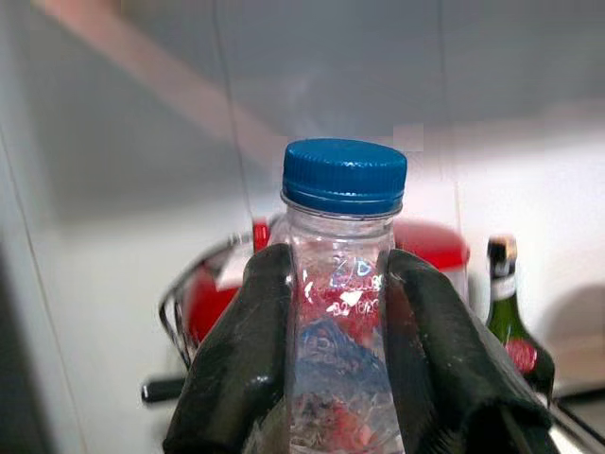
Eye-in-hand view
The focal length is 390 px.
Is the point at (236,24) nearer than 30 centimeters to the camera or not?
No
what is distance of the point at (370,236) to the camera
About 9.3 centimeters
distance from the point at (364,191) to the point at (52,282)?
About 52.7 centimeters
Please identify which of the point at (31,413) and the point at (338,361) is nearest the camera.
The point at (338,361)
Compute the depth of the point at (490,313) in camera coordinates.
About 47.1 centimeters
Estimate the camera's range to the point at (364,191).
About 8.4 centimeters
In this picture, how far from the camera is the point at (52,282)?
About 48.6 centimeters
